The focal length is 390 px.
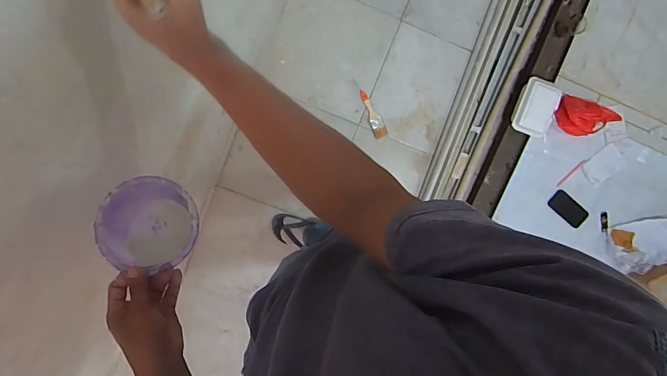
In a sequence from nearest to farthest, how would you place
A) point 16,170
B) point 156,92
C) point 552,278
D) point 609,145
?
point 552,278, point 16,170, point 156,92, point 609,145

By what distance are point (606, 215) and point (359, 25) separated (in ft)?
3.913

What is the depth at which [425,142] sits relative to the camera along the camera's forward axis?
1436 mm

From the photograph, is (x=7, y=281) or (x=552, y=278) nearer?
(x=552, y=278)

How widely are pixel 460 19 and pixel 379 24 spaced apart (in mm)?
288

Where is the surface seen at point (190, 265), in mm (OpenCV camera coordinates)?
(-538, 290, 1452)

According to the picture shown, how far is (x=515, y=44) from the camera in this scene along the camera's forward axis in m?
1.395

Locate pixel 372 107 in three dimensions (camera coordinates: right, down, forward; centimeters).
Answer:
(14.4, -29.5, 142.3)

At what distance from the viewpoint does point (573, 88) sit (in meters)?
1.464

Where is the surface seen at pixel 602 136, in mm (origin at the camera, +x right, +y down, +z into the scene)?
(1012, -194, 1452)

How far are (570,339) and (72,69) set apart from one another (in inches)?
20.91

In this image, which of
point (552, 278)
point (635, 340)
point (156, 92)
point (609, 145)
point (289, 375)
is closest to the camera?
point (635, 340)

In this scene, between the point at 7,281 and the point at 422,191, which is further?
the point at 422,191

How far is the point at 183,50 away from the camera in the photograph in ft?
1.188

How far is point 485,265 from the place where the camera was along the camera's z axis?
256mm

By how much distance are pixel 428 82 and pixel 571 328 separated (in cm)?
131.7

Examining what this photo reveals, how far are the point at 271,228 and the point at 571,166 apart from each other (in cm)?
116.5

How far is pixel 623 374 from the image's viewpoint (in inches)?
7.10

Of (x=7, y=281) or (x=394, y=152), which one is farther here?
(x=394, y=152)

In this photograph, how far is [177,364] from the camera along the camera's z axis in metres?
0.473

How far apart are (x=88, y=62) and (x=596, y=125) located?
1.554 metres

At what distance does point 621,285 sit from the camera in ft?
0.695

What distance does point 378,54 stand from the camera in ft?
4.603
